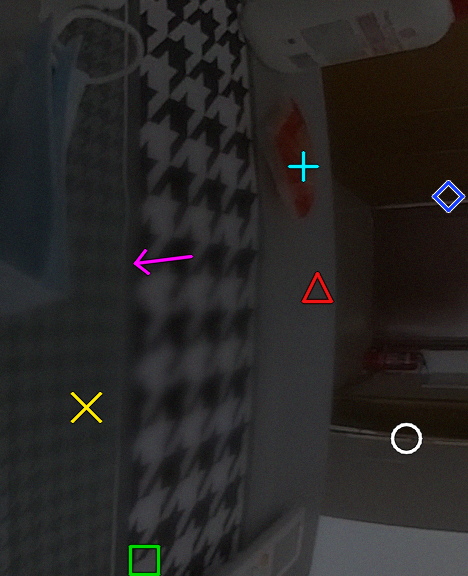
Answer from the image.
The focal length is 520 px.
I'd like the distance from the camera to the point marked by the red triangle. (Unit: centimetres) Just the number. 42
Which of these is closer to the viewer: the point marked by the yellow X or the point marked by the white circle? point marked by the yellow X
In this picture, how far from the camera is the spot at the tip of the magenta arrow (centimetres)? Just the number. 22
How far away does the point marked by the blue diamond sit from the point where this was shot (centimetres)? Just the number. 337
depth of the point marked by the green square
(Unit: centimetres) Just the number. 23
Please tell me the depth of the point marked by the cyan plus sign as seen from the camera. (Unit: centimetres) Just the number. 33
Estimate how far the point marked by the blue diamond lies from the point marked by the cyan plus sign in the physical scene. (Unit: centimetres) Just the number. 343
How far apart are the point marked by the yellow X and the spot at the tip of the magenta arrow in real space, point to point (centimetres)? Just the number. 7
